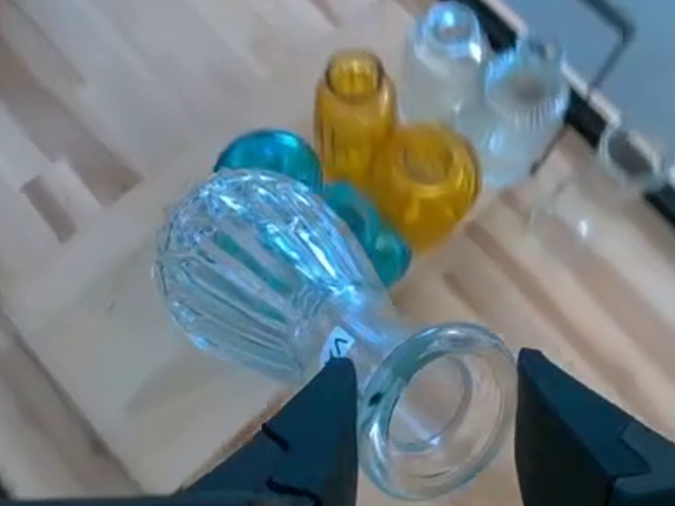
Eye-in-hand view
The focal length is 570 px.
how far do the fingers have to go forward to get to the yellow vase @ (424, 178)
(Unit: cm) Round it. 24
